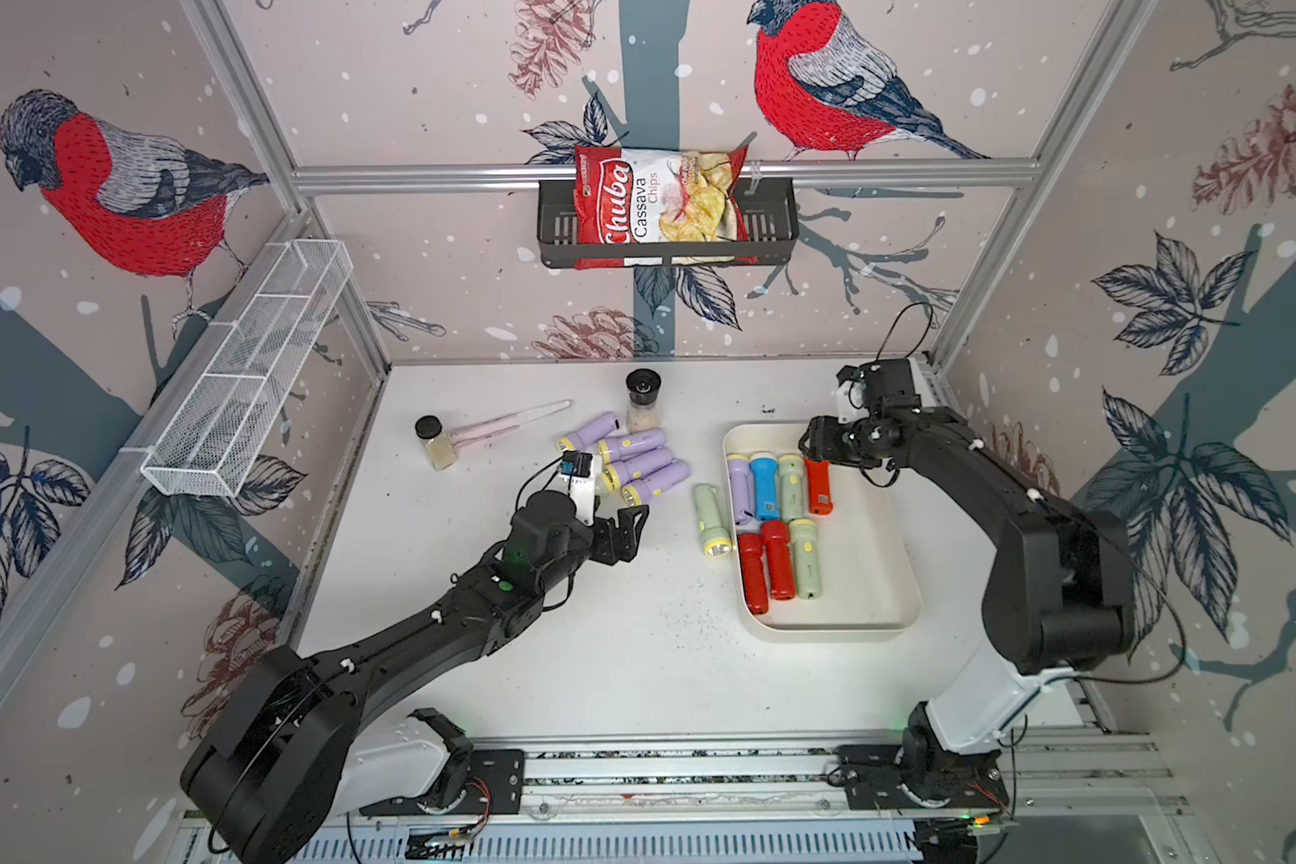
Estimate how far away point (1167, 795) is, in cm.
74.1
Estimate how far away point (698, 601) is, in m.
0.905
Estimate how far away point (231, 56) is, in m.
0.796
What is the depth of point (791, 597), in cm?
88.9
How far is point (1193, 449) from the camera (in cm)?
69.9
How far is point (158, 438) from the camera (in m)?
0.655
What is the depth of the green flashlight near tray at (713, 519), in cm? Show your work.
Edges: (708, 481), (718, 557)
Actual size ~ 13.1 cm
Size in pixels = sqrt((718 - 708)**2 + (557 - 481)**2) = 77 px
Focal length ~ 590 px
Distance from the camera = focal length * actual size / size in pixels = 590 * 13.1 / 77 = 100.4 cm
